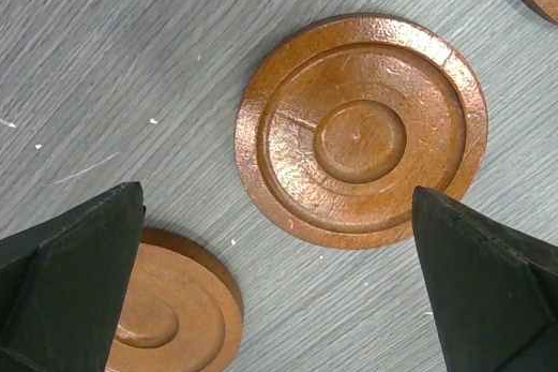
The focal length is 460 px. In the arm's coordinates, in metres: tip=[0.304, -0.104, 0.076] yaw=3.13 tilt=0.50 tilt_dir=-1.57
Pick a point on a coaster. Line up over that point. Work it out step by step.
Coaster: at (364, 123)
Where the gripper would land: (278, 132)
Error right in the image ≈ 0.037 m
Error up in the image ≈ 0.003 m
Image right, in the arm's axes = (cos(yaw), sin(yaw)) = (cos(3.13), sin(3.13)) = (-1.000, 0.012)
Image up, in the arm's axes = (-sin(yaw), cos(yaw)) = (-0.012, -1.000)
Move = error right · image right + error up · image up = 0.037 · (-1.000, 0.012) + 0.003 · (-0.012, -1.000) = (-0.037, -0.003) m
Goal = tip + move = (0.304, -0.104) + (-0.037, -0.003) = (0.267, -0.107) m
Length of the move = √((-0.037)² + (-0.003)²) = 0.037 m
Lined up already (within 0.02 m)? 0.037 ≥ 0.02, so no
